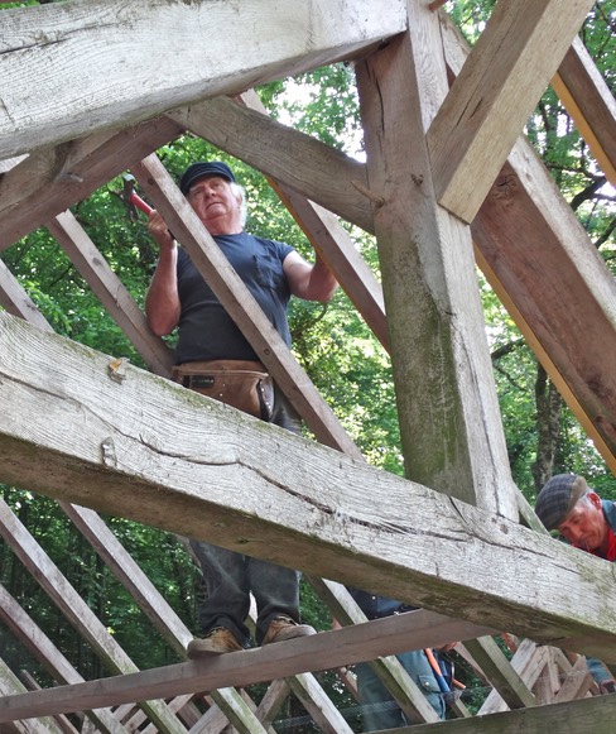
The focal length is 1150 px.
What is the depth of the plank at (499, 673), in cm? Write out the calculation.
Endpoints: (476, 639), (524, 707)
Real size ≈ 31.2 cm
Size in pixels = √((524 - 476)² + (707 - 639)²) = 83 px
Depth = focal length · real size / size in pixels = 1150 · 31.2 / 83 = 432.3 cm
